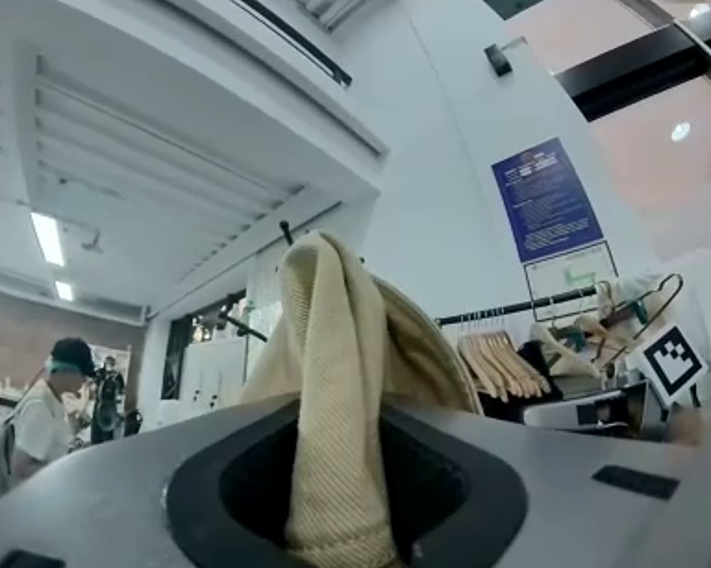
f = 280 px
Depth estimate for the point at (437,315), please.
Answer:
3.7 ft
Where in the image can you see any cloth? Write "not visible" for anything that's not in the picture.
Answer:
(339,385)
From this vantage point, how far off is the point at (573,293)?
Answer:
2.3 ft
